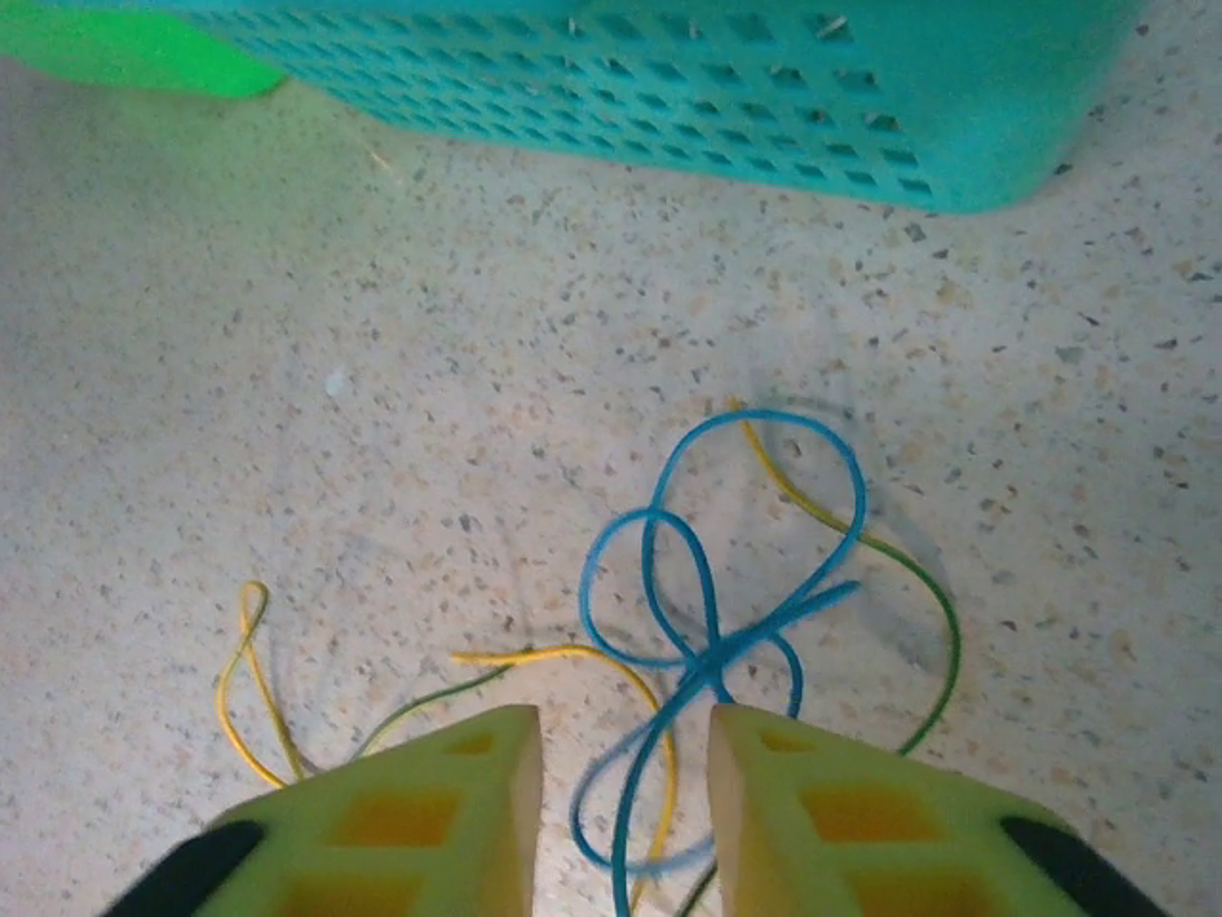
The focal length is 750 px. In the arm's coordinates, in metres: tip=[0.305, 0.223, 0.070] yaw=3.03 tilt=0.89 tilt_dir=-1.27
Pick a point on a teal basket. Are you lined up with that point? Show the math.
Teal basket: at (936, 104)
Going straight down, the gripper lands at: (763, 736)
Error right in the picture ≈ 0.047 m
Error up in the picture ≈ 0.081 m
Picture right, in the arm's axes = (cos(yaw), sin(yaw)) = (cos(3.03), sin(3.03)) = (-0.994, 0.111)
Picture up, in the arm's axes = (-sin(yaw), cos(yaw)) = (-0.111, -0.994)
Move = error right × picture right + error up × picture up = 0.047 × (-0.994, 0.111) + 0.081 × (-0.111, -0.994) = (-0.056, -0.075) m
Goal = tip + move = (0.305, 0.223) + (-0.056, -0.075) = (0.249, 0.148) m
Length of the move = √((-0.056)² + (-0.075)²) = 0.094 m
Lined up (within 0.02 m)? 0.094 ≥ 0.02, so no
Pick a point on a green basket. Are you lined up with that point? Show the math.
Green basket: at (138, 48)
Going straight down, the gripper lands at: (763, 736)
Error right in the picture ≈ -0.188 m
Error up in the picture ≈ 0.219 m
Picture right, in the arm's axes = (cos(yaw), sin(yaw)) = (cos(3.03), sin(3.03)) = (-0.994, 0.111)
Picture up, in the arm's axes = (-sin(yaw), cos(yaw)) = (-0.111, -0.994)
Move = error right × picture right + error up × picture up = -0.188 × (-0.994, 0.111) + 0.219 × (-0.111, -0.994) = (0.163, -0.239) m
Goal = tip + move = (0.305, 0.223) + (0.163, -0.239) = (0.468, -0.016) m
Length of the move = √(0.163² + (-0.239)²) = 0.289 m
Lined up (within 0.02 m)? 0.289 ≥ 0.02, so no
